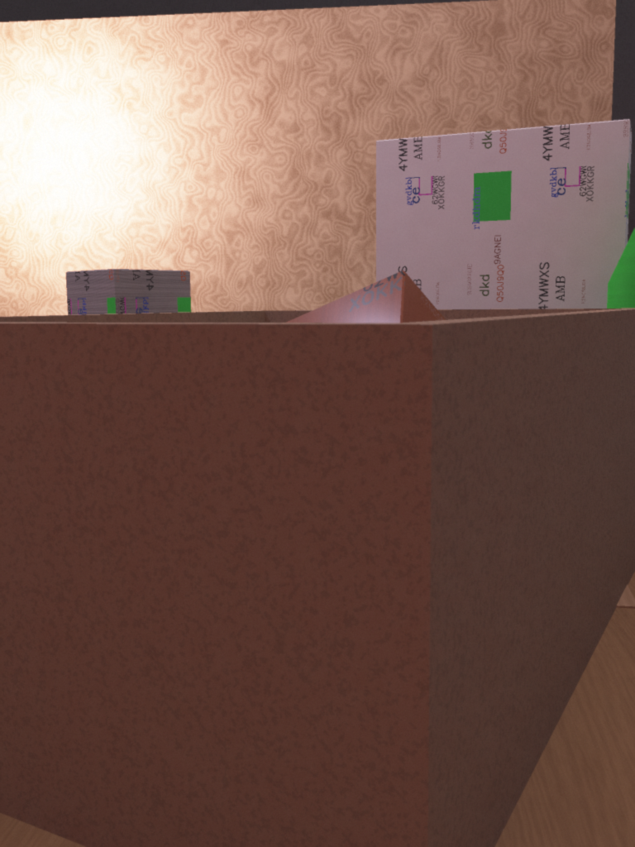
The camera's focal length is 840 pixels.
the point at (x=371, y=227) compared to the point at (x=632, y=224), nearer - The point at (x=371, y=227)
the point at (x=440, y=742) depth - 8.5 in
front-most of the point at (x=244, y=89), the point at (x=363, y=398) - The point at (x=363, y=398)
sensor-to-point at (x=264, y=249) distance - 43.6 in
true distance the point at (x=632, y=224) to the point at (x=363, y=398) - 143.6 in
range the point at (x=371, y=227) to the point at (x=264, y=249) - 5.7 in
